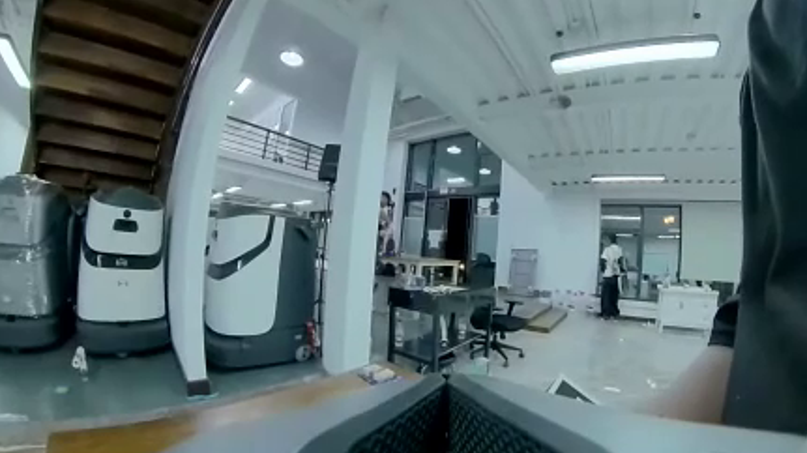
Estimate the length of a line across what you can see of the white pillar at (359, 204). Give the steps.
Physical size ≈ 31.0 cm
Opposite edges: (331, 201), (378, 206)
Size in pixels = √((378 - 331)² + (206 - 201)²) = 47 px
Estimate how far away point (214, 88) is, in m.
1.111
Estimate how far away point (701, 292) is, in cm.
362.0
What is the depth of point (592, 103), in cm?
236.4
